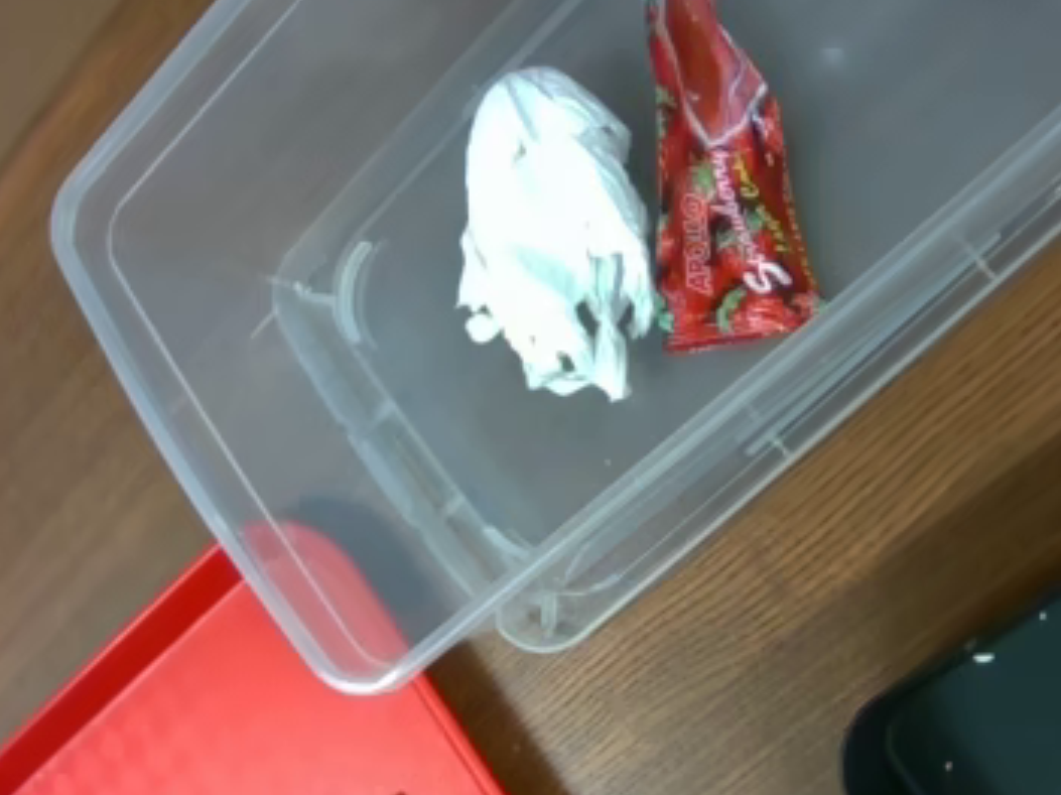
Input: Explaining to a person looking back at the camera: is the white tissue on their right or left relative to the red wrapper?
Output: Right.
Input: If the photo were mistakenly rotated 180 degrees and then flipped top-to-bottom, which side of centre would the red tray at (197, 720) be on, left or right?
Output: Right.
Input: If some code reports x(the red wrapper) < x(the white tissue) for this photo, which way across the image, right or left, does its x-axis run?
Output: Left.
